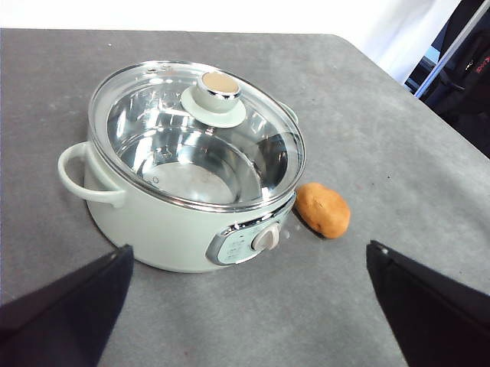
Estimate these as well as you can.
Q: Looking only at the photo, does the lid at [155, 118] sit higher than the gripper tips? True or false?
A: true
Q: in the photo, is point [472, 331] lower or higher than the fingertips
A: lower
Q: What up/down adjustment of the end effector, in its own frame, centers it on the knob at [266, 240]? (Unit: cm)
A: 11.6 cm down
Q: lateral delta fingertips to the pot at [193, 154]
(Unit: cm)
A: 8.3 cm left
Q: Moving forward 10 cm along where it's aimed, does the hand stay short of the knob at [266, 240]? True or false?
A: true
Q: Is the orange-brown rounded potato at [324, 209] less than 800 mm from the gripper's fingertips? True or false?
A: true
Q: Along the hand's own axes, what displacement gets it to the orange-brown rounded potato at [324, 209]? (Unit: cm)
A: 10.6 cm right, 13.8 cm down and 34.0 cm forward
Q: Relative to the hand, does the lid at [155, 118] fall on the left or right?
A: left
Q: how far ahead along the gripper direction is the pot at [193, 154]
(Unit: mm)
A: 373 mm
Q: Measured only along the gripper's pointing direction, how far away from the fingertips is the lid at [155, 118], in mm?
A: 330 mm
